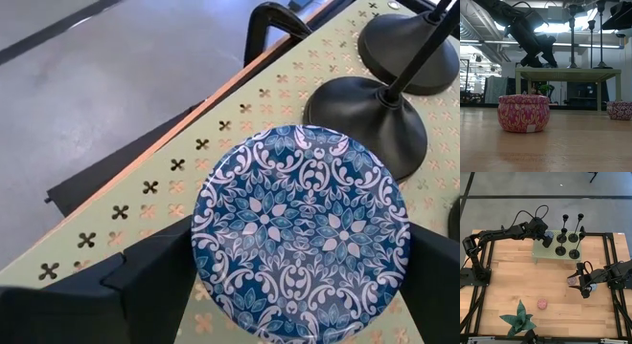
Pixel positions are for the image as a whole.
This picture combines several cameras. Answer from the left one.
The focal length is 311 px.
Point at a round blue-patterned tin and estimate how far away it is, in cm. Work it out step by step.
Pixel: (301, 230)
Endpoints: (192, 234), (409, 234)
Size in the image = 409 - 192 = 217 px
Physical size ~ 5.8 cm
Distance = focal length * physical size / size in the image = 311 * 5.8 / 217 = 8.3 cm
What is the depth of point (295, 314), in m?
0.08
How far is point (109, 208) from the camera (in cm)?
13.1
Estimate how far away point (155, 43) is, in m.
1.51
